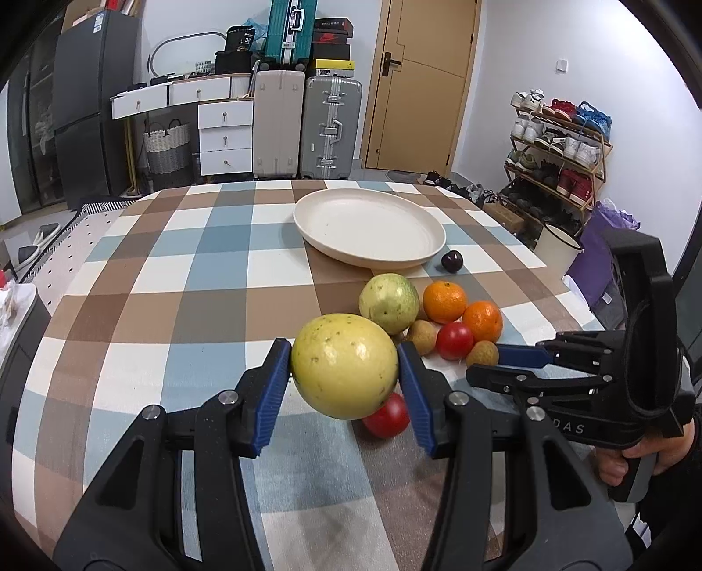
[request] Estimate the distance from the camera to pixel (281,285). Report lengths in inches.
[reply] Pixel (281,285) is at a depth of 10.2 in.
[request] How far off is the large yellow-green round fruit at (344,366) from whoever took this picture, in inches?
[reply] The scene depth at the large yellow-green round fruit at (344,366) is 3.8 in.
[request] what is distance of pixel (474,345) to the camera
Report lengths in inches.
[reply] The camera is separated from pixel (474,345) by 7.6 in.
